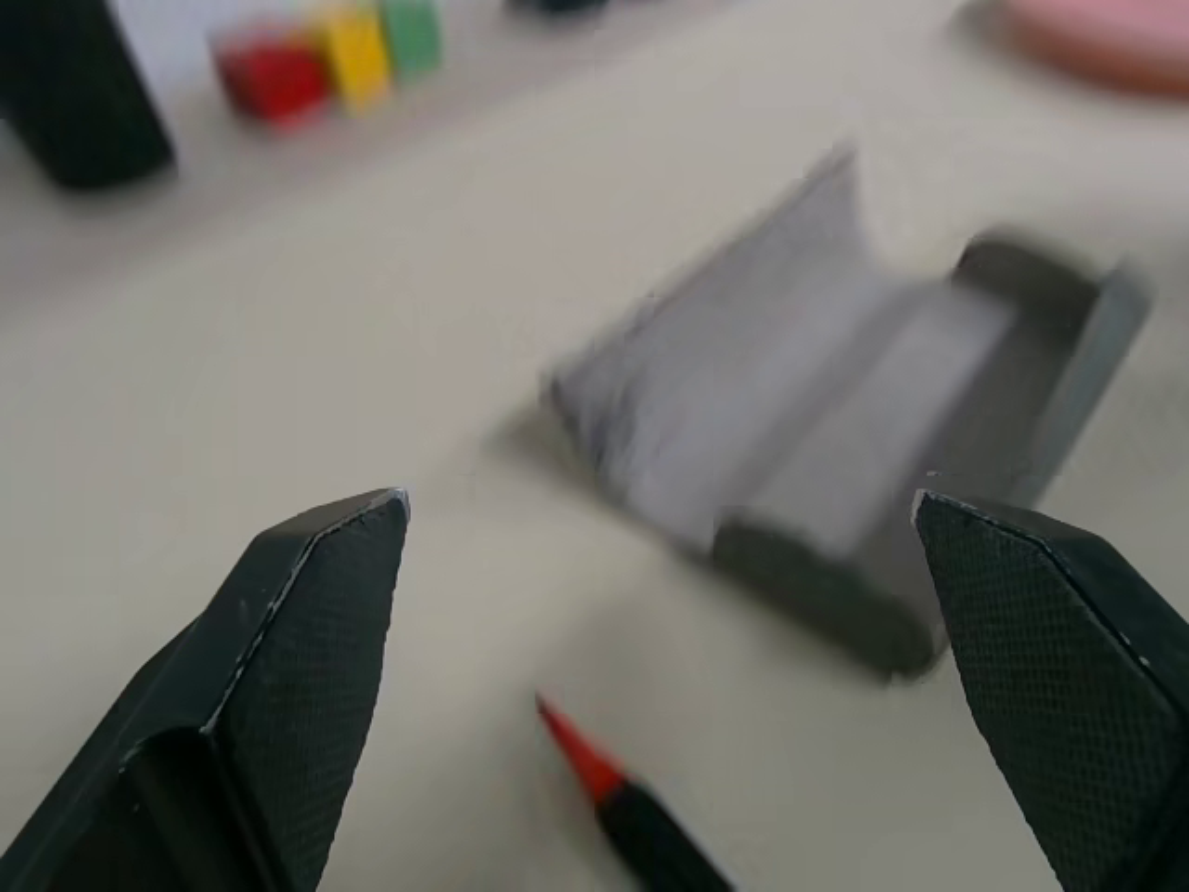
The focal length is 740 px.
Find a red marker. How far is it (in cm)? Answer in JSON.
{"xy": [645, 837], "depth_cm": 13.9}
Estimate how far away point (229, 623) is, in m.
0.063
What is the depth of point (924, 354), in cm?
23.8
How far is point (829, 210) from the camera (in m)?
0.252
